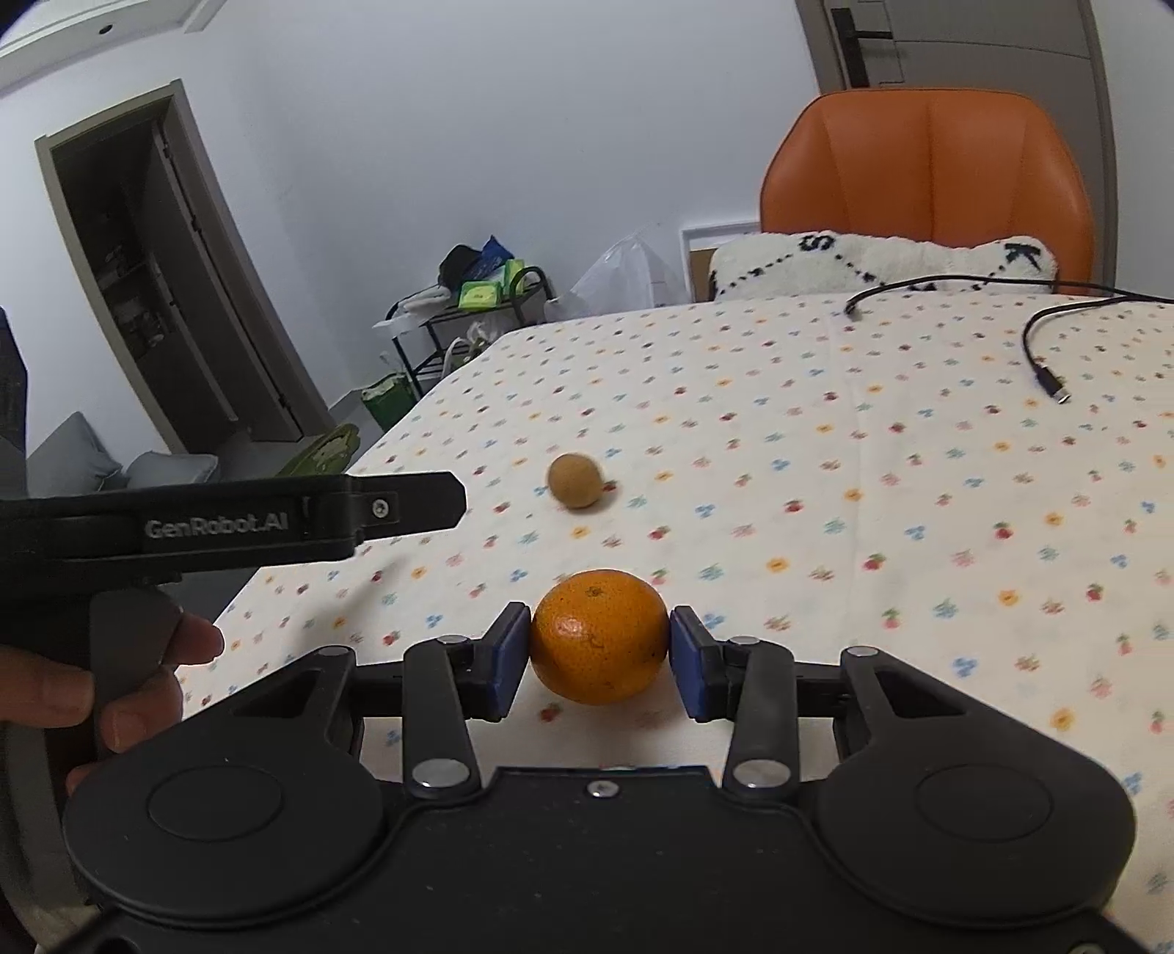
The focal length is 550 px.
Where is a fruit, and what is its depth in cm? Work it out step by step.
Position in the image: (601, 627)
Opposite edges: (599, 569), (599, 704)
Apparent size = 704 - 569 = 135 px
Real size: about 3.3 cm
Distance from the camera = focal length * real size / apparent size = 550 * 3.3 / 135 = 13.4 cm
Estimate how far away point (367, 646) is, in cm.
22.1
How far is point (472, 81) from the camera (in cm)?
139.9
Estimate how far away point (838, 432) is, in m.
0.24
